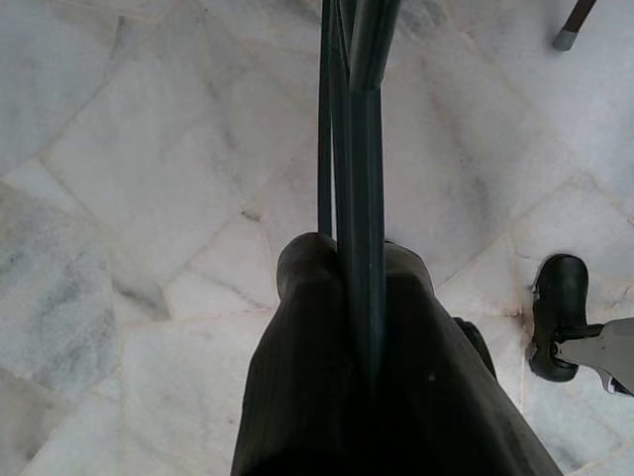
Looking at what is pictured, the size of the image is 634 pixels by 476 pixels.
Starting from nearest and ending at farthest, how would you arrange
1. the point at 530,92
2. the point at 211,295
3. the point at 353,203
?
the point at 353,203, the point at 530,92, the point at 211,295

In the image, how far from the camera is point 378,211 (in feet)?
0.208

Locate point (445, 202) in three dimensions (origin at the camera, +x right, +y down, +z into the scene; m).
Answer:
(0.198, -0.055, 0.636)

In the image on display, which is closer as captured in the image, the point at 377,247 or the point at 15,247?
the point at 377,247

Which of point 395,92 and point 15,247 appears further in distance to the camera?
point 15,247

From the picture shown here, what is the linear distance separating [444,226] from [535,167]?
0.541 feet

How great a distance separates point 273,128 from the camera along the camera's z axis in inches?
25.94

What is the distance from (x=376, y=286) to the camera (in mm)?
63

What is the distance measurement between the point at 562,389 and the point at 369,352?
73.3 cm

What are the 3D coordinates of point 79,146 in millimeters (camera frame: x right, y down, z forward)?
(-423, -161, 701)

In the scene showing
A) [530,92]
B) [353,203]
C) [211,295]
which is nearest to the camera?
[353,203]

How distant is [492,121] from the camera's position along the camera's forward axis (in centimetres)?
61.9

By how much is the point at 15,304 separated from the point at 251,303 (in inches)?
17.70

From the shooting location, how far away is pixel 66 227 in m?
0.716

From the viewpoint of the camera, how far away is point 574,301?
1.944 ft

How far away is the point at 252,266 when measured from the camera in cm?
68.3

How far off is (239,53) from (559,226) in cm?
58.2

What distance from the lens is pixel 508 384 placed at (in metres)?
0.647

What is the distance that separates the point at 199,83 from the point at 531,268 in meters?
0.617

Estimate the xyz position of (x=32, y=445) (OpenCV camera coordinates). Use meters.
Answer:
(-0.545, 0.394, 0.756)

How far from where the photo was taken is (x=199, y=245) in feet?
2.263

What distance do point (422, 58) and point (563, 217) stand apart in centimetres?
33.1
